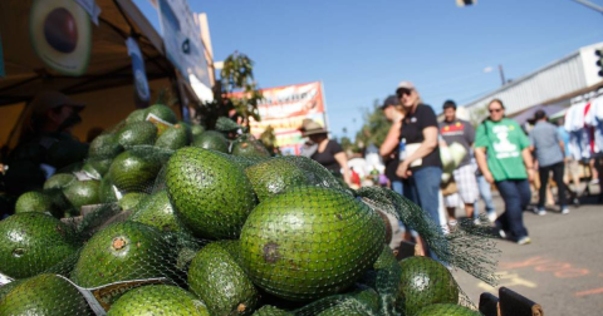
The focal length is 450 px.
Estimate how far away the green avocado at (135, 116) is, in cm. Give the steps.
Edge pixels: (125, 119), (146, 114)
Real size ≈ 19.9 cm
Size in the image = √((146 - 125)² + (119 - 114)²) = 22 px
Distance from the camera = focal length · real size / size in the image = 450 · 19.9 / 22 = 407.0 cm
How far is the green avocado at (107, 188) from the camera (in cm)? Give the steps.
Edge pixels: (104, 175), (112, 201)
Real size ≈ 20.2 cm
Size in the image = √((112 - 104)² + (201 - 175)²) = 27 px
Distance from the camera = focal length · real size / size in the image = 450 · 20.2 / 27 = 336.7 cm
